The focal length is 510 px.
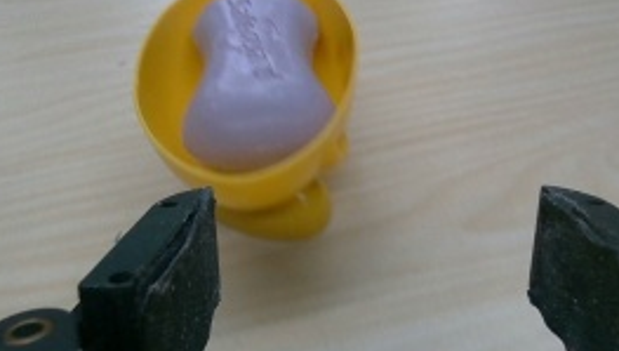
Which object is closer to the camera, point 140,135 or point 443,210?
point 443,210

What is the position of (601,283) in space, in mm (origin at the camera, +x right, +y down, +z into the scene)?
(47, 17, 78)

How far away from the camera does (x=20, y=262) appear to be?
189mm

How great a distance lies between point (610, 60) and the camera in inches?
10.73

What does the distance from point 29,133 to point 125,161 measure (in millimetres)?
53

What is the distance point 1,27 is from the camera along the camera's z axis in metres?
0.312

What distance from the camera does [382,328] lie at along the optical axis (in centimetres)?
16.7

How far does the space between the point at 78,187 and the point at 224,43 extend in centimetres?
9.2

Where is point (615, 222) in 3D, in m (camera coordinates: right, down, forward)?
(0.051, 0.008, 0.081)

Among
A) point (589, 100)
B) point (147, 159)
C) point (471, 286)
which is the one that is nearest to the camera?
point (471, 286)

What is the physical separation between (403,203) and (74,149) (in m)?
0.146

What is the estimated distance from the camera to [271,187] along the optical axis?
14.8cm

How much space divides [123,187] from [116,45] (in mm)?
115

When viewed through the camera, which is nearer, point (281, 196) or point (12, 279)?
point (281, 196)

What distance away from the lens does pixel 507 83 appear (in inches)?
10.22

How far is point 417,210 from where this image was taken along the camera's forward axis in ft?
0.661

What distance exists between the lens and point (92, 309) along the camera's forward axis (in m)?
0.068
